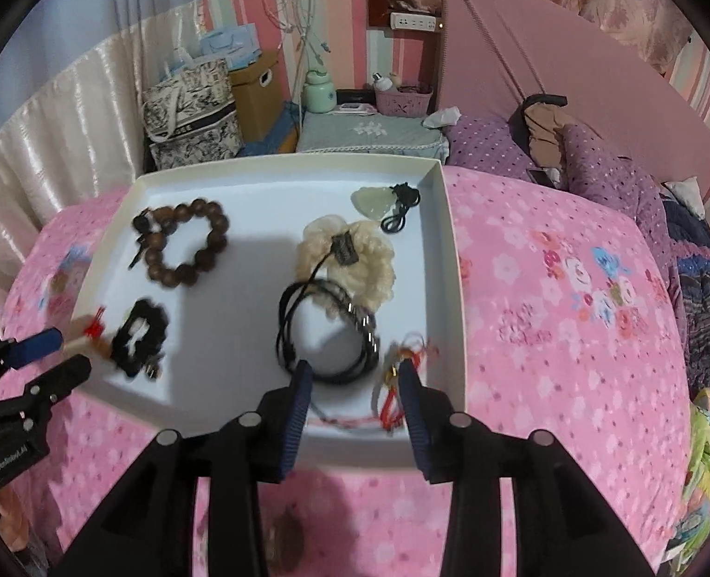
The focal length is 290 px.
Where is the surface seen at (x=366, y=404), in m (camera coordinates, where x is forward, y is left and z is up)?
(0.175, -0.008, -0.075)

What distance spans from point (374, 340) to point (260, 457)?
0.121 meters

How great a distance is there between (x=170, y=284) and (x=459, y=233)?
0.812 feet

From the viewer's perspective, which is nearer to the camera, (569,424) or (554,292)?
(569,424)

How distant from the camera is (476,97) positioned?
0.725 m

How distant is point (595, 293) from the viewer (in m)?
0.194

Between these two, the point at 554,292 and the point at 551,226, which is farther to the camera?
the point at 551,226

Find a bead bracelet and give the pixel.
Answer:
[186,240]

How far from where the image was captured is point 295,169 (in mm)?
249

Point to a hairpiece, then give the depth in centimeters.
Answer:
(353, 265), 19.6 centimeters

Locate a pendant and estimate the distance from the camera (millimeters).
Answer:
(374, 203), 237 millimeters

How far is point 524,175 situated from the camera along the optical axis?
25.41 inches

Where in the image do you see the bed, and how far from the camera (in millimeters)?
(538, 312), 189 millimeters

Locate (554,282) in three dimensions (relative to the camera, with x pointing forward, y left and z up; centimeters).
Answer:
(19.9, -16.9, 0.6)

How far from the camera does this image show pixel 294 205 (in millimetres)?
250

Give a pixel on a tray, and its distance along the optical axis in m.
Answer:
(448,247), 0.196 m

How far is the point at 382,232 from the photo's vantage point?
234 millimetres

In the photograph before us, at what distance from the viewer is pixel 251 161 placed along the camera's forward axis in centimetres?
24.2

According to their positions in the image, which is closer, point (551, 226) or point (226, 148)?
point (551, 226)

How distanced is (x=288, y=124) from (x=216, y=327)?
0.920 m

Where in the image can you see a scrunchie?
(137,337)

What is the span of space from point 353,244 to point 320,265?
2.9cm

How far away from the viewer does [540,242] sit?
219 mm
